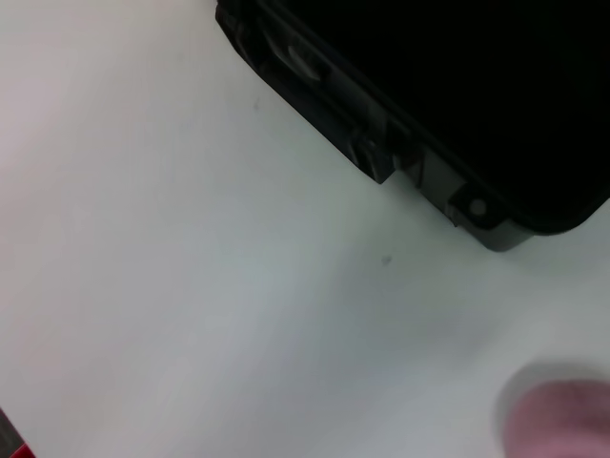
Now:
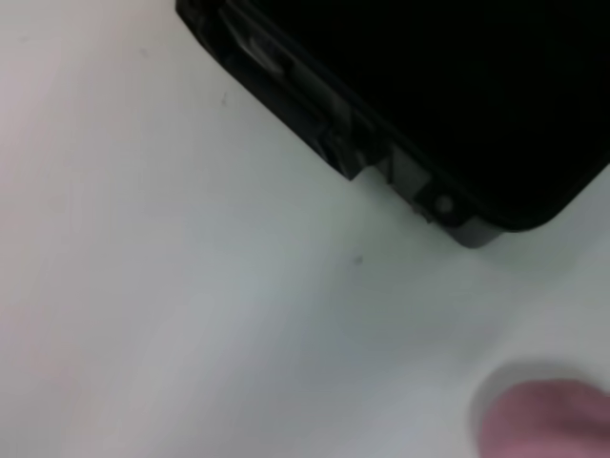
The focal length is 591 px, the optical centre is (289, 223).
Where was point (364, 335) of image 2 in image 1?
[391, 334]
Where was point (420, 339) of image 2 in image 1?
[446, 339]
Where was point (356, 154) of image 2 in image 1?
[392, 158]
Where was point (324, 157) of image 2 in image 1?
[355, 162]
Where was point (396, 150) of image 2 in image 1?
[428, 155]
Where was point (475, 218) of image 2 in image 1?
[507, 220]
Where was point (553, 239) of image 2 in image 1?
[577, 244]
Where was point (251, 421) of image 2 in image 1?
[280, 415]
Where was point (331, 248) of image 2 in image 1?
[359, 249]
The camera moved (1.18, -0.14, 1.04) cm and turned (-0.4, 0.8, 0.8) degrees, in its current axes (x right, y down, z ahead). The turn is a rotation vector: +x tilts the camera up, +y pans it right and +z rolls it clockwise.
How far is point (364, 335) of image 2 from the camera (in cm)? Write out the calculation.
Match in image 1: (391, 334)
Lens distortion: small
Corrected for the turn = (391, 334) rotated by (0.4, -0.8, -0.8) degrees = (384, 328)
Parallax in x = 384 - 364 = 20 px
Pixels from centre = 384 - 289 = 95 px
Depth = (focal length * move right - pixels from centre * move ahead) / parallax = (591 * 1.18 - 95 * 1.04) / 20 = (697.38 - 98.8) / 20 = 598.58 / 20 = 29.9 cm
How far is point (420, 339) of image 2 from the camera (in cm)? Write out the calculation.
Match in image 1: (446, 339)
Lens distortion: small
Corrected for the turn = (446, 339) rotated by (0.4, -0.8, -0.8) degrees = (439, 332)
Parallax in x = 439 - 420 = 19 px
Pixels from centre = 439 - 289 = 150 px
Depth = (focal length * move right - pixels from centre * move ahead) / parallax = (591 * 1.18 - 150 * 1.04) / 19 = (697.38 - 156) / 19 = 541.38 / 19 = 28.5 cm
